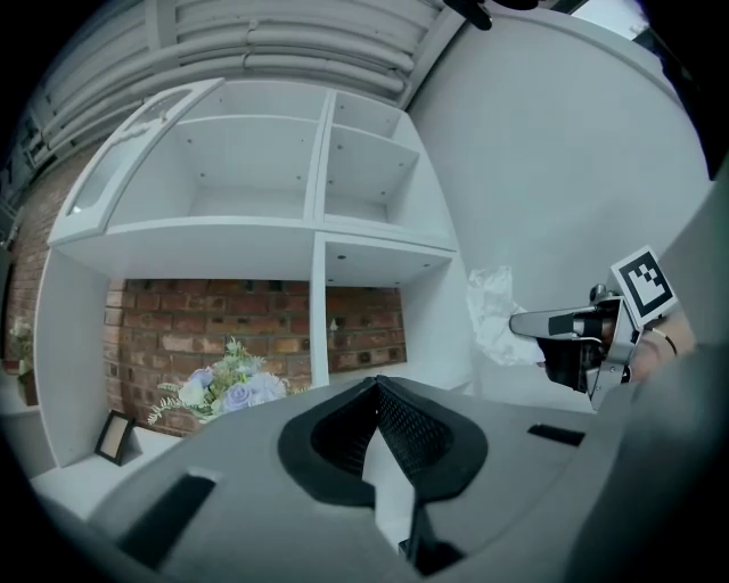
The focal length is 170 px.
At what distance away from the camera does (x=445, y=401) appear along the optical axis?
7.0 centimetres

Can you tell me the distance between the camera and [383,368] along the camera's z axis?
0.451 metres

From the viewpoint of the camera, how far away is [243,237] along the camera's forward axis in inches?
8.71

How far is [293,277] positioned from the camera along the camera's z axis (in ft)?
1.328

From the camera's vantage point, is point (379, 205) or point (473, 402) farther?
point (379, 205)

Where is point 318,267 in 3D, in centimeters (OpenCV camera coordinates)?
(-6.6, -3.3, 22.3)

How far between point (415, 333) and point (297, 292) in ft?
1.155

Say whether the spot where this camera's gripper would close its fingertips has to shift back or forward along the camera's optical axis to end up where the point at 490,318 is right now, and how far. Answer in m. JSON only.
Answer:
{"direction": "forward", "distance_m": 0.069}

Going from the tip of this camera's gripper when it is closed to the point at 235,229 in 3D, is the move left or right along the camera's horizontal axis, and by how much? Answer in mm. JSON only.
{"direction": "left", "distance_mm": 194}

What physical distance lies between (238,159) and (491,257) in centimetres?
87.2

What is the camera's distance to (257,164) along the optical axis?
1.212ft

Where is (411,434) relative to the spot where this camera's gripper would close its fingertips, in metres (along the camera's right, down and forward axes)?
(0.013, 0.015, -0.043)

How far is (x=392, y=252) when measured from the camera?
0.938 ft

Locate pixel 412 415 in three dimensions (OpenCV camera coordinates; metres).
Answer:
(0.021, 0.056, 0.067)

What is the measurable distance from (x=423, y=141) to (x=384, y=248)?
1.103 metres

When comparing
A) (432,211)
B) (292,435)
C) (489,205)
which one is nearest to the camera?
(292,435)

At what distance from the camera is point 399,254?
0.296 m

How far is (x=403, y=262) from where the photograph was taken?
1.086 feet

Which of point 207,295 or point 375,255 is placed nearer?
point 375,255

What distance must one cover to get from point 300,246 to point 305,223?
5.4 cm

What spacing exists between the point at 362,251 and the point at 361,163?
338 millimetres

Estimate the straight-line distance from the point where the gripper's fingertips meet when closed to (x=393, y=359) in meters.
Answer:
0.464

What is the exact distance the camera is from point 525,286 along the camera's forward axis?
0.436m

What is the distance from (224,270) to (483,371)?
873mm

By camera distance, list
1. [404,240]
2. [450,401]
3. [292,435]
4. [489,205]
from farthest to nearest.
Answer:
[489,205]
[404,240]
[450,401]
[292,435]

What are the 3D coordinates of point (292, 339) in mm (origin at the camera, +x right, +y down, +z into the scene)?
(-210, 134, 448)

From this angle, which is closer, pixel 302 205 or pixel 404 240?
pixel 404 240
